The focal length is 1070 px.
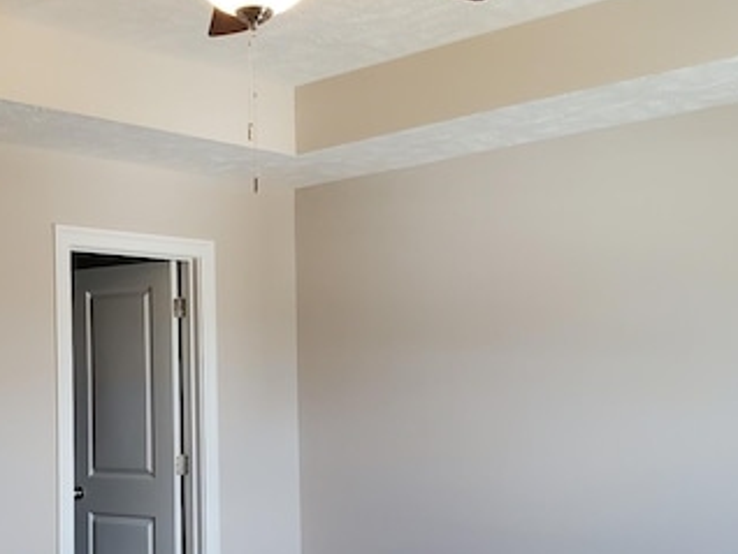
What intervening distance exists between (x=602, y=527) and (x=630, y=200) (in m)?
1.24

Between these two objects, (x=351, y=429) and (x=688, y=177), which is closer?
(x=688, y=177)

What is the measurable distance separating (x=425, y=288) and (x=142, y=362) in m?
1.34

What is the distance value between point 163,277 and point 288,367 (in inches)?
30.3

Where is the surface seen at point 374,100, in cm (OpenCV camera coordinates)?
(2, -68, 423)

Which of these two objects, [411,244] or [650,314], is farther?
[411,244]

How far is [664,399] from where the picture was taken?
3.97 m

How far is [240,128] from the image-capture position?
4.29m

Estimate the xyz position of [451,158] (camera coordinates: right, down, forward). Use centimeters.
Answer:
(34, -50, 465)

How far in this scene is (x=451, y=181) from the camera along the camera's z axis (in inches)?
184

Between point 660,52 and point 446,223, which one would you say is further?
point 446,223

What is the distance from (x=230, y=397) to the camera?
15.9 feet

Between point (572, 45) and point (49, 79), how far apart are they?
1.75m

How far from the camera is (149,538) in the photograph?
15.7ft

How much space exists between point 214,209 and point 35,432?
4.41 ft

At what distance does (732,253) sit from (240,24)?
205 centimetres

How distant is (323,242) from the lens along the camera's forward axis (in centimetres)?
512

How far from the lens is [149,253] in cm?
458

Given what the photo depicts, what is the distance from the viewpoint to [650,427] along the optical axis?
13.1ft

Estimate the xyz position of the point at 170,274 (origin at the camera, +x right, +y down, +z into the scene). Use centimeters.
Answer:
(-89, -1, 479)

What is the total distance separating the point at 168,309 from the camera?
4795 mm
